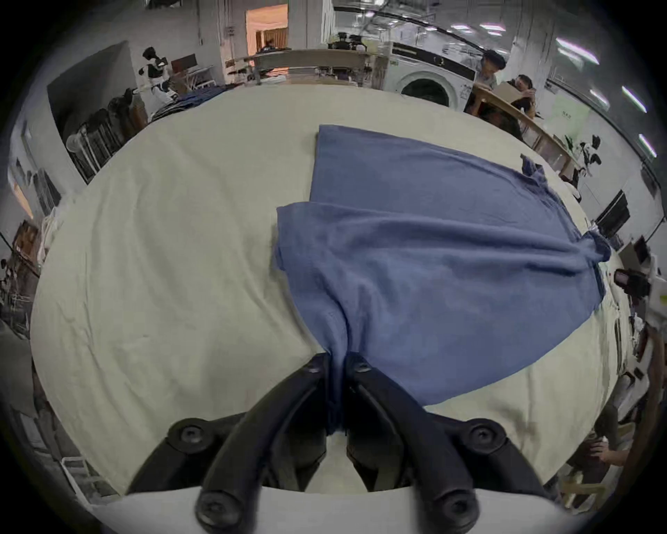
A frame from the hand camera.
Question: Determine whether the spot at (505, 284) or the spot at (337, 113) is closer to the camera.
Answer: the spot at (505, 284)

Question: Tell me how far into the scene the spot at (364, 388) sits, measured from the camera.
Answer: about 8.7 cm

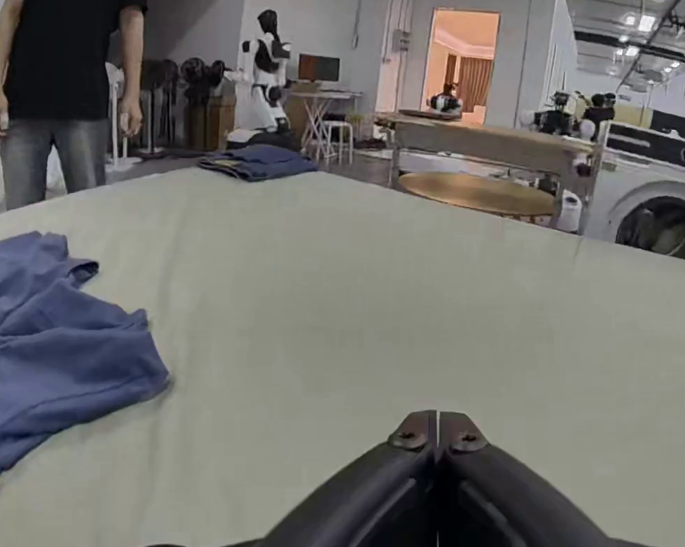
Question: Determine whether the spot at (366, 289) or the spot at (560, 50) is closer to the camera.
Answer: the spot at (366, 289)

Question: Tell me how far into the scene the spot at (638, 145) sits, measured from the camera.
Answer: about 96.0 cm

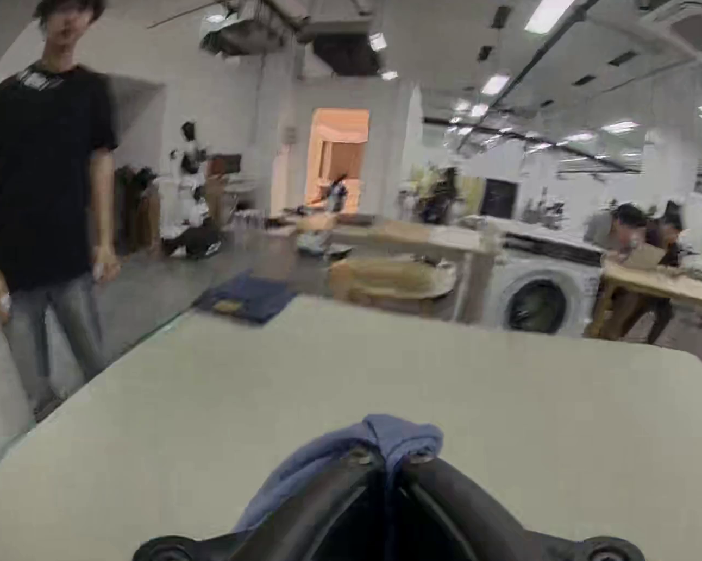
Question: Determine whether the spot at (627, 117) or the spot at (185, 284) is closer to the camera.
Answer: the spot at (185, 284)

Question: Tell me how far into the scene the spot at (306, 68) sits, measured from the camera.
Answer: about 546.5 cm

